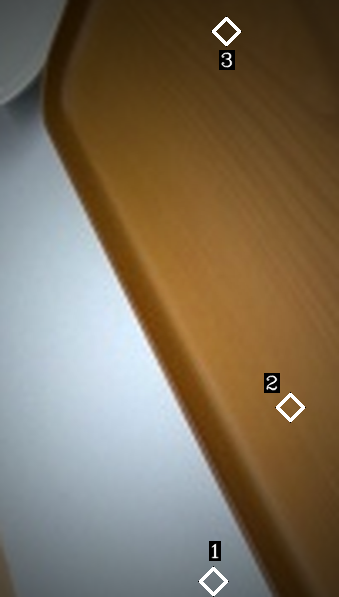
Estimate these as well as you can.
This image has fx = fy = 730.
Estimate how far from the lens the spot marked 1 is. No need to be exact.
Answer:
29 cm.
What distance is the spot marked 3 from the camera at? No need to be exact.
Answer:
31 cm.
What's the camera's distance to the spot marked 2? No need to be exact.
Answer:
26 cm.
